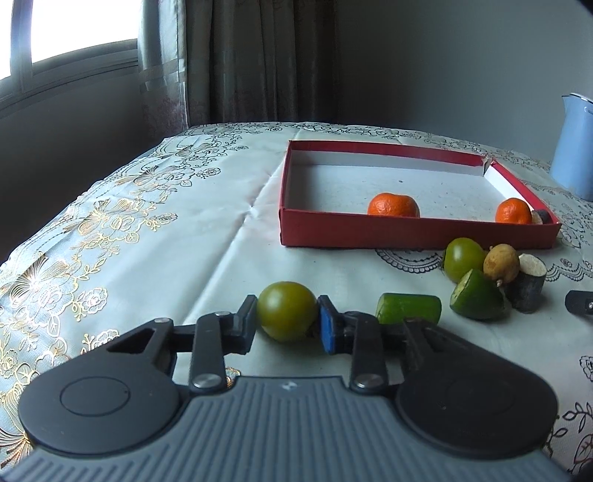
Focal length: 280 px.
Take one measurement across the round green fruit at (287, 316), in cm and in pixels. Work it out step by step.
True size ~ 3.2 cm
Opposite edges: (287, 281), (287, 342)
Apparent size = 342 - 281 = 61 px
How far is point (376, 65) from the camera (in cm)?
103.8
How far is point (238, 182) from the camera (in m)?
0.328
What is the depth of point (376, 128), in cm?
57.6
